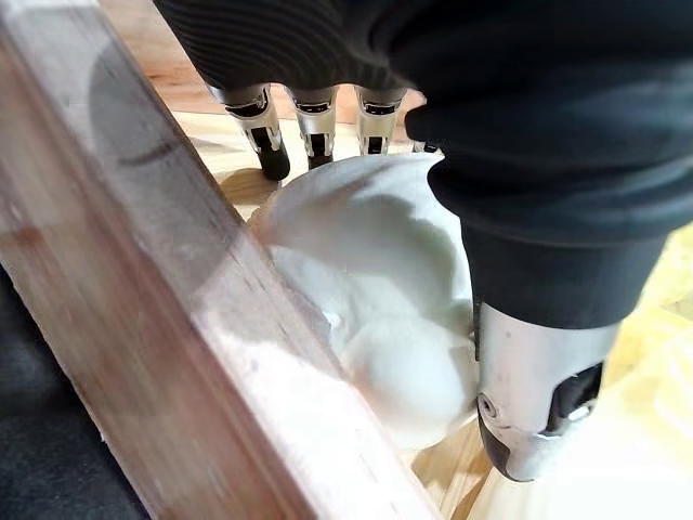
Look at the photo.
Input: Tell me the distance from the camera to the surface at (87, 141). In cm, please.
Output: 6.2 cm.
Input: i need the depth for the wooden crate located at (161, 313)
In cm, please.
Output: 6.2 cm.
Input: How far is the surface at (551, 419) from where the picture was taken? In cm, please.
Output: 7.0 cm.
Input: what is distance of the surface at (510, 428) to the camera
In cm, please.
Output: 7.5 cm.
